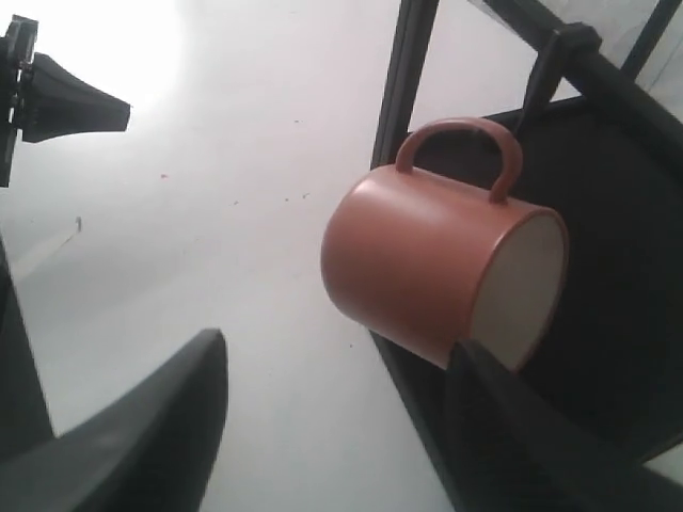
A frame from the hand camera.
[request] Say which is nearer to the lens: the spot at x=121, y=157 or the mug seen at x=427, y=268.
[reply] Going with the mug seen at x=427, y=268.
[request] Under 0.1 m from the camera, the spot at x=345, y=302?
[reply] no
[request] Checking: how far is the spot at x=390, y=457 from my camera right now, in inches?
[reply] Close to 15.8 in.
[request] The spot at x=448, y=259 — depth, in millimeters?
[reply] Its depth is about 214 mm.
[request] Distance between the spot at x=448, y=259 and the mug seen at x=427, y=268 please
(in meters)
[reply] About 0.010 m apart.
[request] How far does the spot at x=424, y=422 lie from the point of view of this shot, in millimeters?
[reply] 407 mm.
